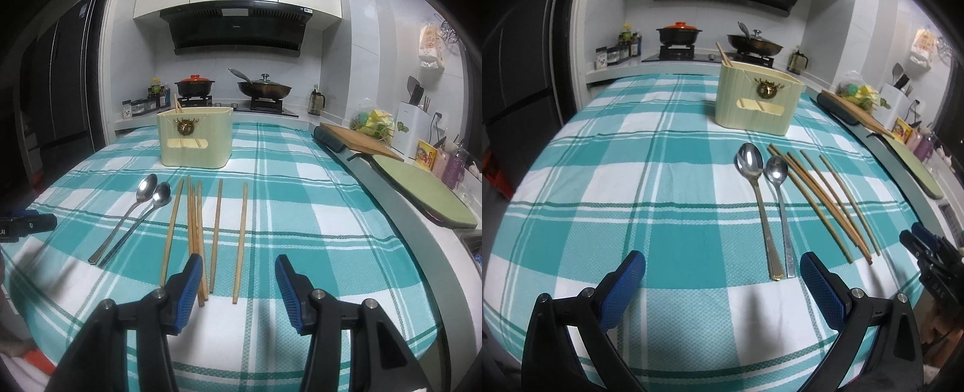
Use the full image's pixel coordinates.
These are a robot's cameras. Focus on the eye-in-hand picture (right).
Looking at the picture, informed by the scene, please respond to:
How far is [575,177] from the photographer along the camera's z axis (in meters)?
0.21

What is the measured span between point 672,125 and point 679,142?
0.213ft

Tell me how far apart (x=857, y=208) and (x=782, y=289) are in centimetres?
20.6

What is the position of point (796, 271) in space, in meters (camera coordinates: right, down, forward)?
(0.078, 0.075, 0.172)

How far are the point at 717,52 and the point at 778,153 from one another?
1.13 m

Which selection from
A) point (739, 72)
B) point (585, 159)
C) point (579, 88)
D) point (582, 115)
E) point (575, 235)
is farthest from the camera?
point (579, 88)

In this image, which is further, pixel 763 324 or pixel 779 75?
pixel 779 75

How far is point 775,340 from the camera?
12.2 cm

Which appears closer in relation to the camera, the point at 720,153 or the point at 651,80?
the point at 720,153

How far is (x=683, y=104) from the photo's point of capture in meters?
0.41

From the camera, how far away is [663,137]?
29.9cm

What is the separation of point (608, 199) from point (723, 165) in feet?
0.54

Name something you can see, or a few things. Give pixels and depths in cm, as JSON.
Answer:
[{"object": "cream utensil holder", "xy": [758, 96], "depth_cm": 29.9}, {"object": "smaller spoon", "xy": [776, 173], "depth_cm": 25.7}, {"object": "larger spoon", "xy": [749, 164], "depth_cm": 25.4}]

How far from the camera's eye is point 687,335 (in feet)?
0.39

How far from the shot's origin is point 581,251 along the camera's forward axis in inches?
5.78

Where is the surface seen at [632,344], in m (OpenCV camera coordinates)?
(-0.072, 0.117, 0.103)

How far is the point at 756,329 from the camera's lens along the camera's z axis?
0.13 m

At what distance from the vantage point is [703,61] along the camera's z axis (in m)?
0.67
